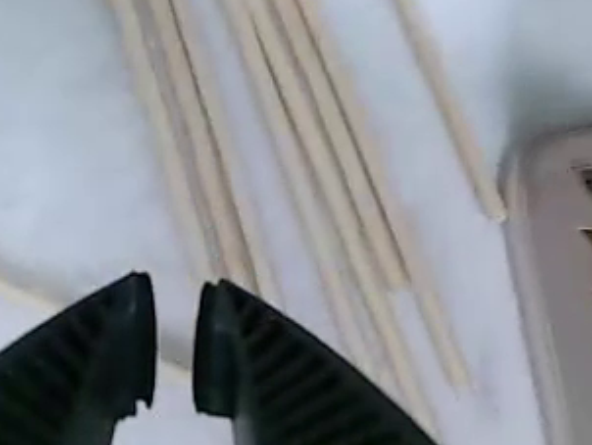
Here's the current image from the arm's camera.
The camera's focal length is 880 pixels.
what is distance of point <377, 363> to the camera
About 24.7 cm.
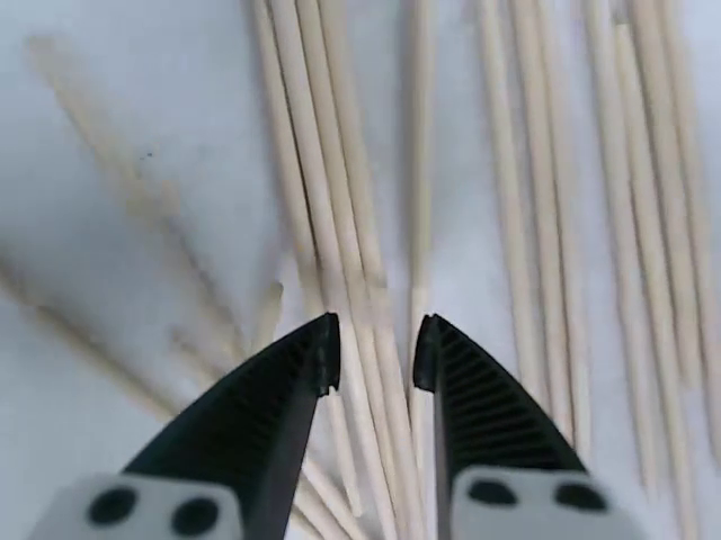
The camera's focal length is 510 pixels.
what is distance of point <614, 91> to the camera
About 13.6 cm.
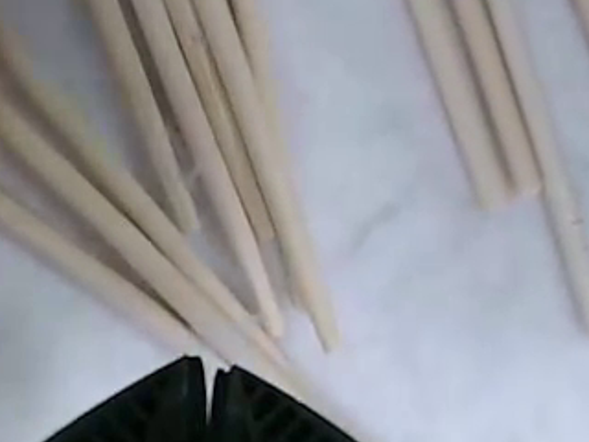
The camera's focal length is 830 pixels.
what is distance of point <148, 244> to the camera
About 16.2 cm.
